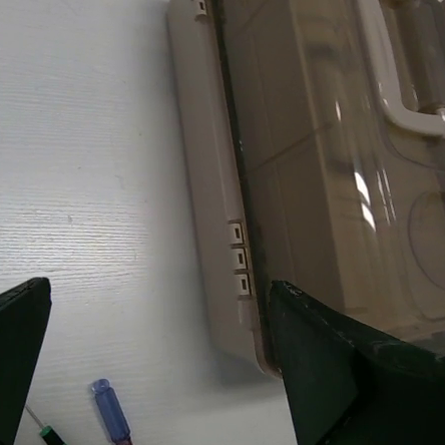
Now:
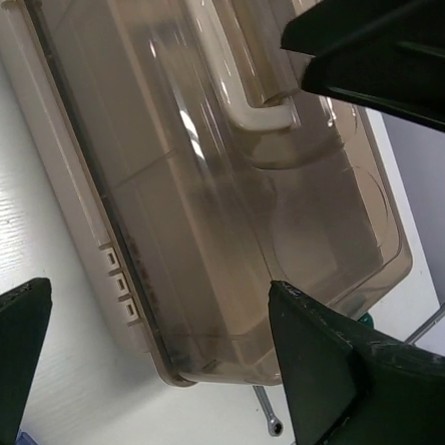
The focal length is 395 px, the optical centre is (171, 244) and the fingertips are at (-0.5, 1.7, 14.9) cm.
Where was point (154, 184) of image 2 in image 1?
[296, 162]
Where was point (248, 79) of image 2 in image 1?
[404, 86]
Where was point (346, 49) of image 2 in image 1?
out of view
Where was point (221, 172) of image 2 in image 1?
[368, 155]
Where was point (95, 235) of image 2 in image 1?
[227, 210]
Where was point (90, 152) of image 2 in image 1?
[237, 141]
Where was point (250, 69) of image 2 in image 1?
[407, 80]
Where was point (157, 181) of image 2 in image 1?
[300, 159]
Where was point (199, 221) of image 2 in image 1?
[337, 194]
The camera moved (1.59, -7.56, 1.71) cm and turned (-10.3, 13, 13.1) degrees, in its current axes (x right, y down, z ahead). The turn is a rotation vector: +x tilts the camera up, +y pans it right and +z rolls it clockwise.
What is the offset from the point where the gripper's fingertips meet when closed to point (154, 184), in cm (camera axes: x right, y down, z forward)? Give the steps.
Same point in image 1: (296, 162)
Lens distortion: small
With the camera's turn undone = (296, 162) rotated by (10.3, -13, -13.1) degrees = (177, 72)
Disparity in y = 72 − 184 = -112 px
Pixels from centre = 72 − 244 = -172 px
Depth = (focal length × move down − pixels from centre × move ahead) ÷ disparity = (395 × (-7.56) − (-172) × 1.71) ÷ (-112) = (-2986.2 − (-294.12)) ÷ (-112) = -2692.08 ÷ (-112) = 24.0 cm
Right of the camera = (x − centre x) × depth ÷ focal length = (154 − 171) × 24.0 ÷ 395 = -1.0 cm
Down from the camera = (y − centre y) × depth ÷ focal length = (184 − 244) × 24.0 ÷ 395 = -3.6 cm
From the fingertips = (right, down, depth) − fingertips = (-1.0, -3.6, 24.0) − (-0.5, 1.7, 14.9) = (-0.5, -5.3, 9.1) cm
Would the fingertips close on that exact spot? no
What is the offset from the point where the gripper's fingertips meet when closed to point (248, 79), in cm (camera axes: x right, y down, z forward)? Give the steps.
Same point in image 1: (404, 86)
Lens distortion: small
With the camera's turn undone = (404, 86) rotated by (10.3, -13, -13.1) degrees = (265, -24)
Disparity in y = -24 − 79 = -103 px
Pixels from centre = -24 − 244 = -268 px
Depth = (focal length × move down − pixels from centre × move ahead) ÷ disparity = (395 × (-7.56) − (-268) × 1.71) ÷ (-103) = (-2986.2 − (-458.28)) ÷ (-103) = -2527.92 ÷ (-103) = 24.5 cm
Right of the camera = (x − centre x) × depth ÷ focal length = (248 − 171) × 24.5 ÷ 395 = 4.8 cm
Down from the camera = (y − centre y) × depth ÷ focal length = (79 − 244) × 24.5 ÷ 395 = -10.2 cm
From the fingertips = (right, down, depth) − fingertips = (4.8, -10.2, 24.5) − (-0.5, 1.7, 14.9) = (5.3, -11.9, 9.6) cm
Would the fingertips close on that exact spot? no
